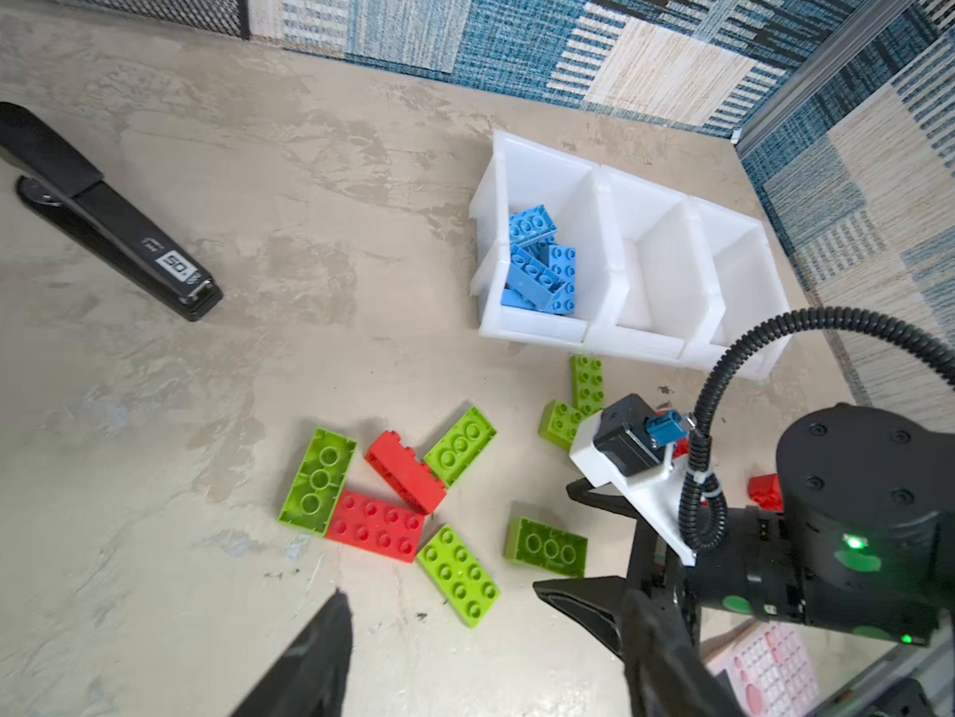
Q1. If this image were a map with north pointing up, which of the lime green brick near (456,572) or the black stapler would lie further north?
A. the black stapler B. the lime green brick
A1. A

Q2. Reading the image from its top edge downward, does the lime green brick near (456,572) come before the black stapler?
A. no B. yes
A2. A

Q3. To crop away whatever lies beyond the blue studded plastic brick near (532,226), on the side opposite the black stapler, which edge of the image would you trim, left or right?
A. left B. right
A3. B

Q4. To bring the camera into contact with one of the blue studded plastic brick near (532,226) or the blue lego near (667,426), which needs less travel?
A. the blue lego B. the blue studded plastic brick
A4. A

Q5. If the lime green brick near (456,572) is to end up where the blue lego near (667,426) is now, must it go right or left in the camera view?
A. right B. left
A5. A

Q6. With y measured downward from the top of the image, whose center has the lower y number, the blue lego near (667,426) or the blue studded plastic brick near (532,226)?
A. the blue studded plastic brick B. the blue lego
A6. A

